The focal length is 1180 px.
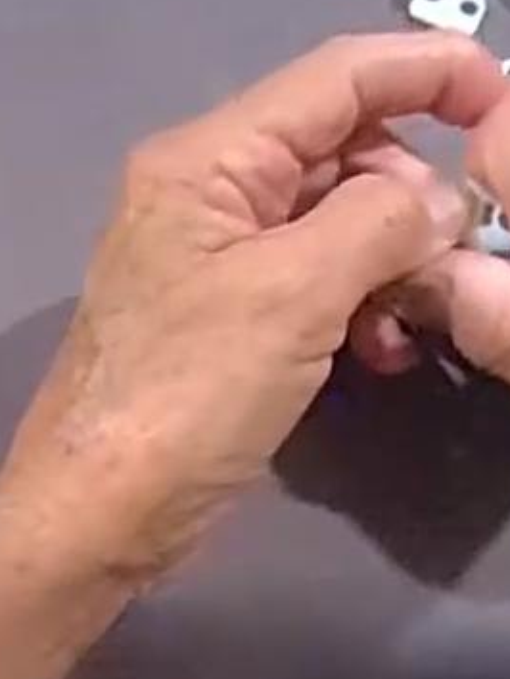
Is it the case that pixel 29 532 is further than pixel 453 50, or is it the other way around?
pixel 453 50

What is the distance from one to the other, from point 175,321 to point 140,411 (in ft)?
0.059

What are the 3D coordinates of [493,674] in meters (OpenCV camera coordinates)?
(0.060, 0.084, 0.295)

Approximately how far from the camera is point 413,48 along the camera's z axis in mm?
257

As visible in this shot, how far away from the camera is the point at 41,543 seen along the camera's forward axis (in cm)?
21.8

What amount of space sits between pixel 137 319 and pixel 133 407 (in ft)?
0.057

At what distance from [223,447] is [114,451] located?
0.020m

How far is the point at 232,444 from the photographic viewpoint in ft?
0.726

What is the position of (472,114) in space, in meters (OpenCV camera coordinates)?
(0.046, -0.047, 0.265)

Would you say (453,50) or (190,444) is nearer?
(190,444)

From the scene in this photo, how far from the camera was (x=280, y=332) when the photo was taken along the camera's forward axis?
22.3 cm

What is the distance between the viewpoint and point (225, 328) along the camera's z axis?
0.221m

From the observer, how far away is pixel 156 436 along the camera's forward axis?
0.713 ft

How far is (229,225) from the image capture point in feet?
0.778

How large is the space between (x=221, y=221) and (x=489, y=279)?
5.8 centimetres

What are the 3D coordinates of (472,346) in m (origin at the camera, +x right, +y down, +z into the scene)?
(0.046, 0.002, 0.257)

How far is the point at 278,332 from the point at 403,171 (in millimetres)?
67

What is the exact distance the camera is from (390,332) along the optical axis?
0.285 metres

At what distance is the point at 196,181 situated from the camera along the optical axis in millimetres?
242

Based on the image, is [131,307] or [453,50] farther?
[453,50]
